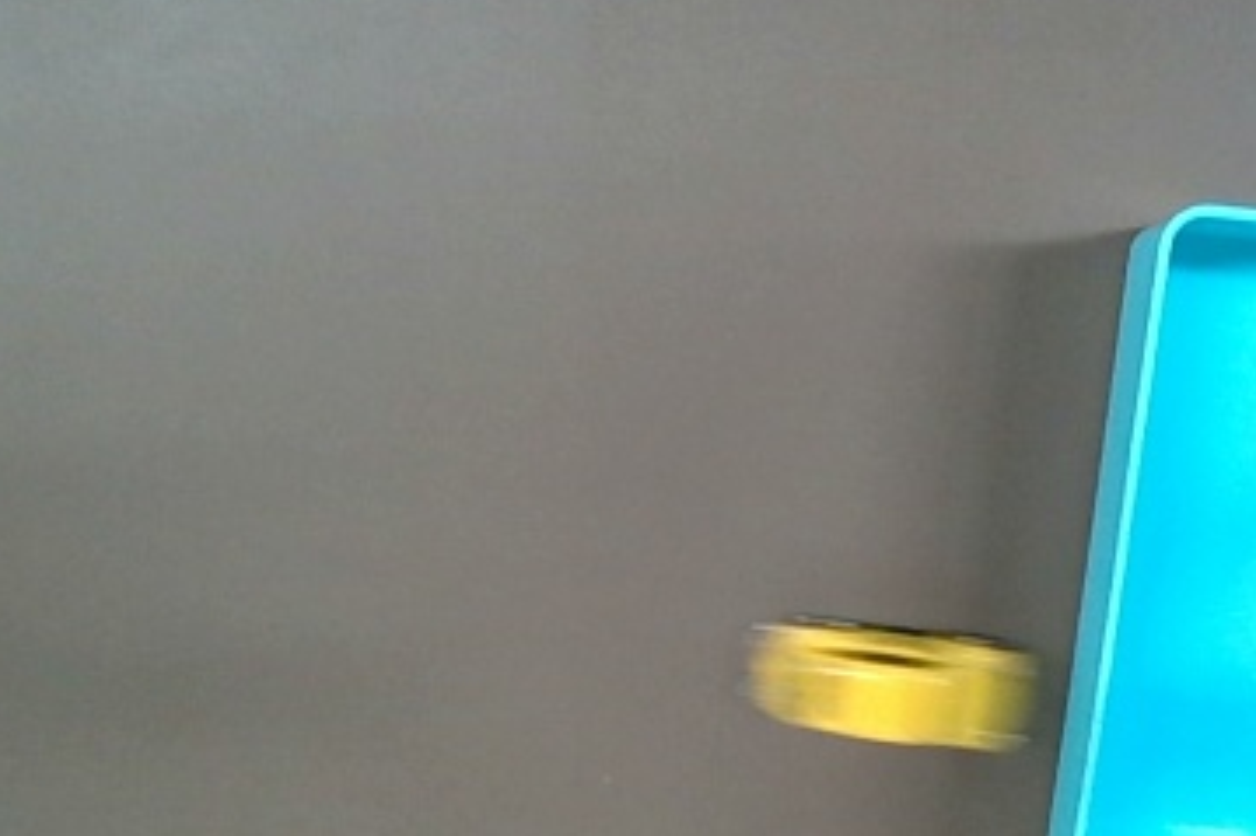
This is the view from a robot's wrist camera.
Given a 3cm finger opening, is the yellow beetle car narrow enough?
No.
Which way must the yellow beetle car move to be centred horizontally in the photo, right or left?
Left.
